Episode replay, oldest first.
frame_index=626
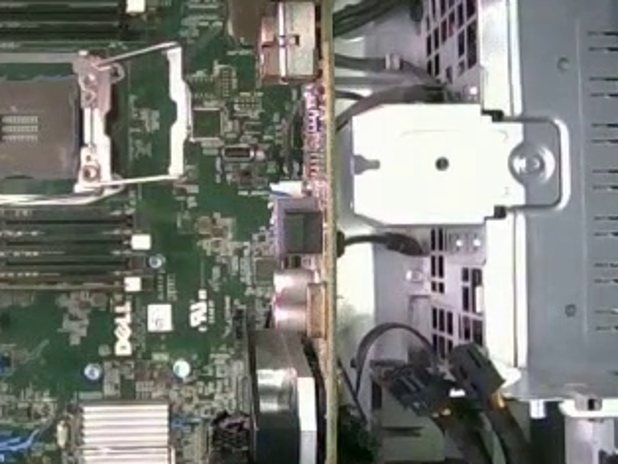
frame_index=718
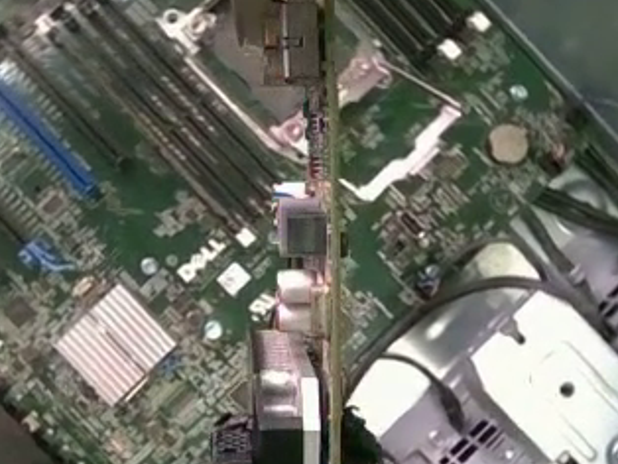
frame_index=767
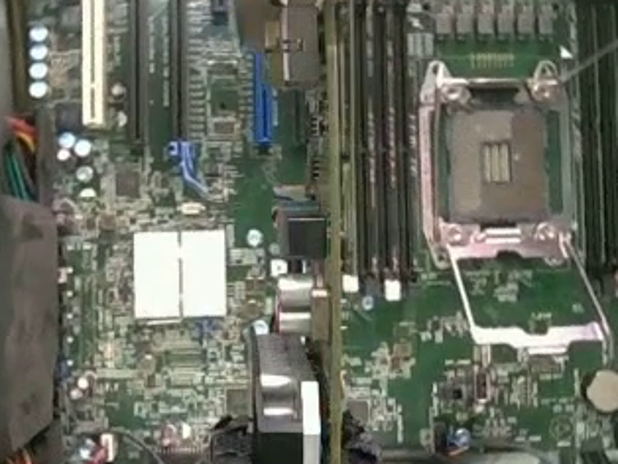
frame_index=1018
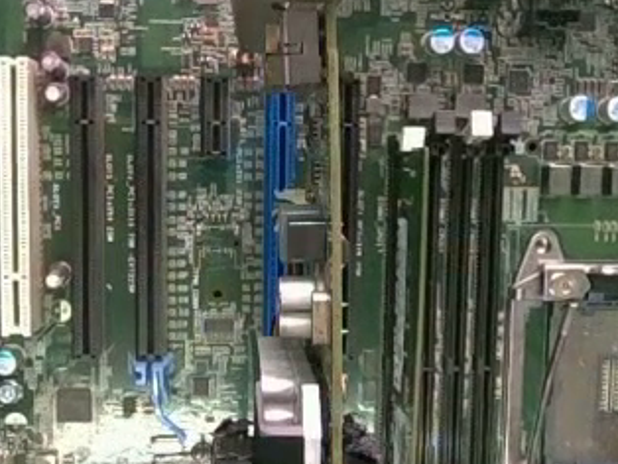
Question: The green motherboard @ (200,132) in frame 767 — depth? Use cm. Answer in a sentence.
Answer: Seen from the camera, the green motherboard @ (200,132) in frame 767 lies at a depth of 38 cm.

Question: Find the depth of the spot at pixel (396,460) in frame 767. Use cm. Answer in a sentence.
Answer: The spot at pixel (396,460) in frame 767 has a depth from the camera of 38 cm.

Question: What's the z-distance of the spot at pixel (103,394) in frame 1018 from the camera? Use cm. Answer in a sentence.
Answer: The camera sees the spot at pixel (103,394) in frame 1018 at a depth of 25 cm.

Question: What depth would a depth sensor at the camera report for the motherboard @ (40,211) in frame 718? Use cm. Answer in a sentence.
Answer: The z-distance from the camera to the motherboard @ (40,211) in frame 718 is 37 cm.

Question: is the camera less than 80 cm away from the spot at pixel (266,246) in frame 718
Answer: Yes.

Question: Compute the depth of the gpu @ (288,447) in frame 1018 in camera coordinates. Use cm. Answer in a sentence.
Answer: The distance between the camera and the gpu @ (288,447) in frame 1018 comes out to 13 cm.

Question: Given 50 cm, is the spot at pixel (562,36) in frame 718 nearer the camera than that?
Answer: Yes.

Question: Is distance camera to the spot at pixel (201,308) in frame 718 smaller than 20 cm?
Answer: No.

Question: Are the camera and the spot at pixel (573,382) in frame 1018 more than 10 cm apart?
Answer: Yes.

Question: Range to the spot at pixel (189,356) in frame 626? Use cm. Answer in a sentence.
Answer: The spot at pixel (189,356) in frame 626 lies at roughly 38 cm from the camera.

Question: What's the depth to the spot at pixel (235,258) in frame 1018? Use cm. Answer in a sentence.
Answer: By my estimate, the spot at pixel (235,258) in frame 1018 is 25 cm from the camera.

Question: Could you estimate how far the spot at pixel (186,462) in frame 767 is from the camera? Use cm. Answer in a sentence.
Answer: Measured from the camera, the spot at pixel (186,462) in frame 767 is 37 cm away.

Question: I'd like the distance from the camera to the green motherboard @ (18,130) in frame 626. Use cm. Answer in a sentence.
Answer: The green motherboard @ (18,130) in frame 626 sits 37 cm from the camera.

